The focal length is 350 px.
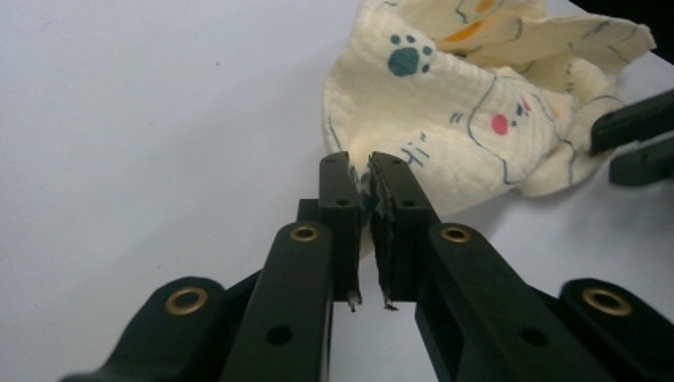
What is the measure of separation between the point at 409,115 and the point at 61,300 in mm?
162

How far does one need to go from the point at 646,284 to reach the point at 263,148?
0.727ft

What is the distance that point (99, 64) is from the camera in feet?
0.64

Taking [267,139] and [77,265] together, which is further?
[267,139]

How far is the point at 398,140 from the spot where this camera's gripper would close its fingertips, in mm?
51

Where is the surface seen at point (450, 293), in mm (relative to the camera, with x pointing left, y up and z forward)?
(-21, -19, 65)

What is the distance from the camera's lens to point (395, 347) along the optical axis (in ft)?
0.47

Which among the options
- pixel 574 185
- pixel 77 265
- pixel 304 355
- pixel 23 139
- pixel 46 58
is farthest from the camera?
pixel 574 185

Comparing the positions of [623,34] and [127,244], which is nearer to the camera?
[127,244]

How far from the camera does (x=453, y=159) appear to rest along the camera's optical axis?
5.97 inches

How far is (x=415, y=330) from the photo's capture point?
150mm

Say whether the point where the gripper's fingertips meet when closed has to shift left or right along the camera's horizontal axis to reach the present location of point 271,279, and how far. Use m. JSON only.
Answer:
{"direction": "left", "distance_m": 0.022}

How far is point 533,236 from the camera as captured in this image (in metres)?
0.19

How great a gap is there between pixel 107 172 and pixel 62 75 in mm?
73

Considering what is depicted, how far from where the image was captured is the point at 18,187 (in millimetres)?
149

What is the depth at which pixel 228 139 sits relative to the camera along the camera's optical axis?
0.18 m

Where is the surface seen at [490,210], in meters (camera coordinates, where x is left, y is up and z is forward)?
(-0.086, -0.011, 0.193)

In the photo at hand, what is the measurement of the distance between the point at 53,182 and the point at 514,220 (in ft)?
0.76

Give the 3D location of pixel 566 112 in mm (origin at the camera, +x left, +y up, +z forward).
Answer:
(-138, 48, 206)

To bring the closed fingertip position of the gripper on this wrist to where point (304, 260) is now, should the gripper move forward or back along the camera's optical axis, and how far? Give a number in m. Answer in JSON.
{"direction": "back", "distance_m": 0.042}

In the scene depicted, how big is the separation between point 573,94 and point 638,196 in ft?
0.26

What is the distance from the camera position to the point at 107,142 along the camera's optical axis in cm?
17.0

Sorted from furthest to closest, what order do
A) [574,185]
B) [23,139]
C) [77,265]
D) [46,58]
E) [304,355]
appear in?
[574,185], [46,58], [23,139], [77,265], [304,355]

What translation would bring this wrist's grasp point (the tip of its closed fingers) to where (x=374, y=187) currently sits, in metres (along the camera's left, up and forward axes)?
(-0.002, 0.003, 0.001)

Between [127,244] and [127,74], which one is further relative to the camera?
[127,74]

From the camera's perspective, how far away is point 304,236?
0.08 meters

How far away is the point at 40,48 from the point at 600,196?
13.55 inches
